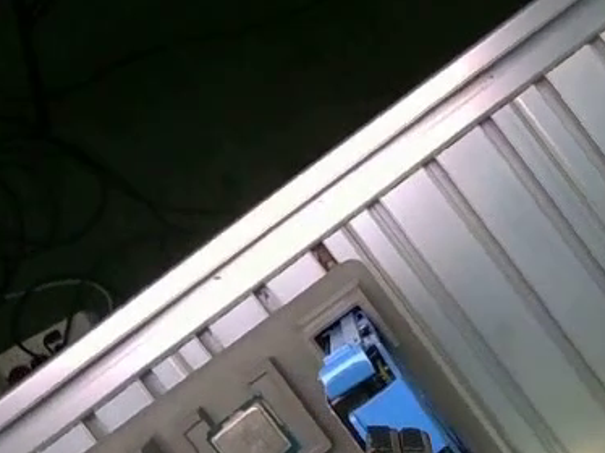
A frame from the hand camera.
Depth of pixel (120, 235) from the viewer? Answer in centimetres. A rough figure will do. Leave out the unit.
122
Could you figure out which of pixel (203, 12) and pixel (296, 296) is farther away?
pixel (203, 12)
Find the distance between pixel (120, 144) and the camera. Answer in centimetres. A rough figure will do. Leave out the unit.
122
I'm checking: pixel (120, 245) further than 50 cm from the camera?
yes
At what distance from the camera does pixel (280, 104) appear? Answer in centimetres. A rough figure will do. Leave out the unit.
120
If you measured straight from pixel (296, 296) to pixel (120, 144) with a ruler, what would you get? Answer in centimetres. A rough figure will do. Leave out the unit.
94
Let me check the distance from pixel (280, 104) to pixel (120, 245). Answer in centimetres. A rough figure will do. Leave out the unit.
40
